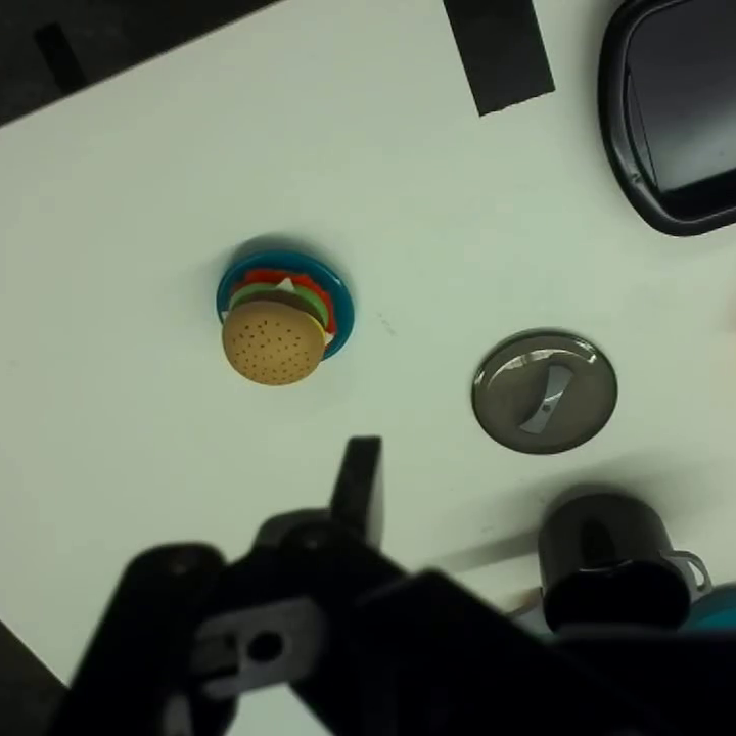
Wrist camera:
the lid at pixel x=547, y=381 real width: 0.112 m
the lid at pixel x=547, y=381 depth value: 0.575 m
